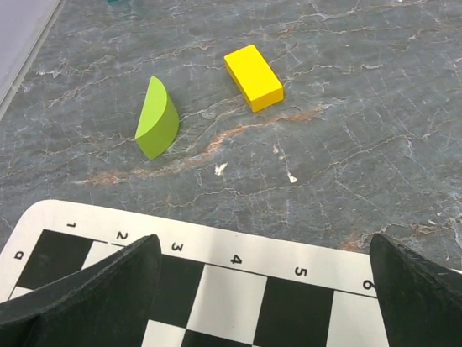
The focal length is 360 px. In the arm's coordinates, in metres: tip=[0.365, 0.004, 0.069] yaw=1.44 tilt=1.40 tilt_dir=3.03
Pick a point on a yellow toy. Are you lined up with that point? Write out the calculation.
Yellow toy: pixel (253, 76)
Spot straight below the gripper: (278, 284)
Error right in the picture ≈ -0.013 m
Error up in the picture ≈ 0.144 m
Picture right, in the arm's axes = (cos(yaw), sin(yaw)) = (cos(1.44), sin(1.44)) = (0.130, 0.991)
Picture up, in the arm's axes = (-sin(yaw), cos(yaw)) = (-0.991, 0.130)
Move = error right × picture right + error up × picture up = -0.013 × (0.130, 0.991) + 0.144 × (-0.991, 0.130) = (-0.144, 0.006) m
Goal = tip + move = (0.365, 0.004) + (-0.144, 0.006) = (0.221, 0.010) m
Length of the move = √((-0.144)² + 0.006²) = 0.144 m
Lined up (within 0.02 m)? 0.144 ≥ 0.02, so no
